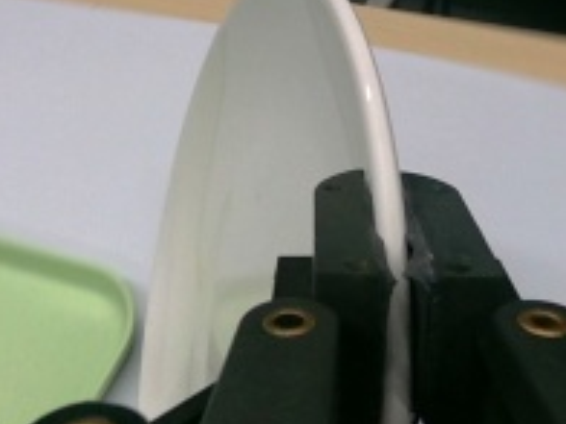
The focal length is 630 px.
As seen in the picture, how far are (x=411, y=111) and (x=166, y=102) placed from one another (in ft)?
0.501

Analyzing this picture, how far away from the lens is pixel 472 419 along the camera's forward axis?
77mm

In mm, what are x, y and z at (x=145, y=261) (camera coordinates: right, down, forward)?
(-66, 24, 312)

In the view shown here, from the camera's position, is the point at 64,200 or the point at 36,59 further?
the point at 36,59

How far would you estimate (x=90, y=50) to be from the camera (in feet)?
1.442

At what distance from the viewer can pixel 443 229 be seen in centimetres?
8.7

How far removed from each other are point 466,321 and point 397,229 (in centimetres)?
1.8

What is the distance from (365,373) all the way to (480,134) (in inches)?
12.27

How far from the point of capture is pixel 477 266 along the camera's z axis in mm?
77

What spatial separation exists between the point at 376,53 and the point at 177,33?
14.3 centimetres

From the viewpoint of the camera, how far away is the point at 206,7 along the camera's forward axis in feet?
1.652

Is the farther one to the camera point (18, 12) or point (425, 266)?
point (18, 12)

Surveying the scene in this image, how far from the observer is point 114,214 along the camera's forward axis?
334 millimetres

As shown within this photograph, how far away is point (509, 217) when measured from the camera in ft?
1.050

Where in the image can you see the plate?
[275, 151]

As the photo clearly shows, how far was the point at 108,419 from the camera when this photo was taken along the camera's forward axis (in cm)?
6.3

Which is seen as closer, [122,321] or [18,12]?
[122,321]

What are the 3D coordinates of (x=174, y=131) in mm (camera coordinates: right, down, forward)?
(-63, -48, 376)
